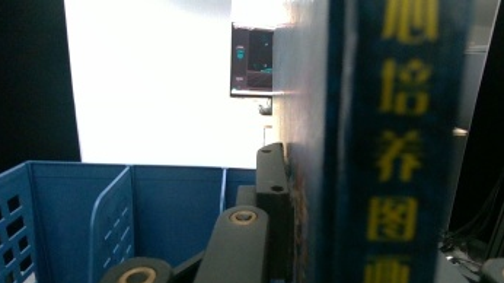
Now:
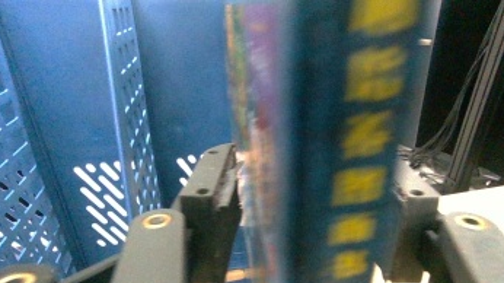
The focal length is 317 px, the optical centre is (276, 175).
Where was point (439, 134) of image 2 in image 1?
[473, 221]
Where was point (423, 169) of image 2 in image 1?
[456, 253]
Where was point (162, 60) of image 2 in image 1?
hidden
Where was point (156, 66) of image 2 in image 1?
hidden
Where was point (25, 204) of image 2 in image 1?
out of view
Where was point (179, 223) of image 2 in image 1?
on the gripper
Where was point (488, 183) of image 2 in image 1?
out of view
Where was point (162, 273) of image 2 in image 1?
on the gripper
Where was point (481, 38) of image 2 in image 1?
out of view
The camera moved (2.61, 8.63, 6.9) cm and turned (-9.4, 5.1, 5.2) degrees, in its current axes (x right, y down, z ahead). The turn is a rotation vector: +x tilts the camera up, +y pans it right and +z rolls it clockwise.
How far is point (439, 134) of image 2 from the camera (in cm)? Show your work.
In image 1: (473, 221)
Lens distortion: small
Corrected for the turn = (473, 221) rotated by (9.4, -5.1, -5.2) degrees = (436, 152)
Shift in y = 152 − 134 = 18 px
Pixels from centre = 152 − 175 = -23 px
Depth = (focal length × move down − pixels from centre × move ahead) / shift = (317 × 8.63 − (-23) × 6.9) / 18 = (2735.71 − (-158.7)) / 18 = 2894.41 / 18 = 160.8 cm
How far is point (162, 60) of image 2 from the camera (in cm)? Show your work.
In image 1: hidden, so can't triangulate
Depth ≈ 23.5 cm
